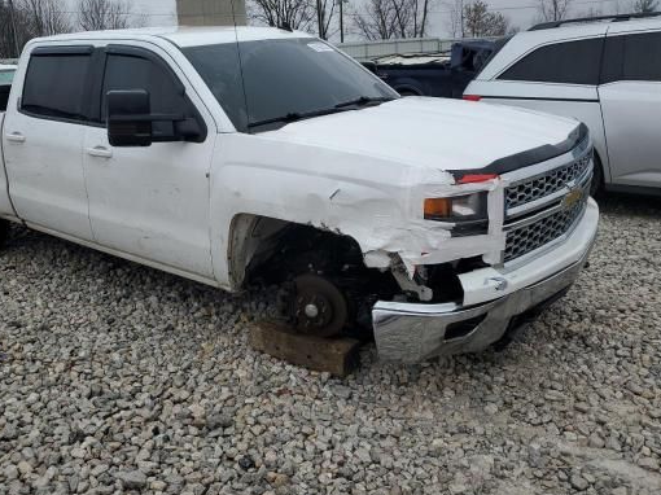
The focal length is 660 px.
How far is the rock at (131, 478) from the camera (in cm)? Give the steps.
Endpoints: (118, 478), (147, 478)
Real size: about 12.5 cm
Size in pixels = 147 - 118 = 29 px
Distance = focal length * real size / size in pixels = 660 * 12.5 / 29 = 284.5 cm
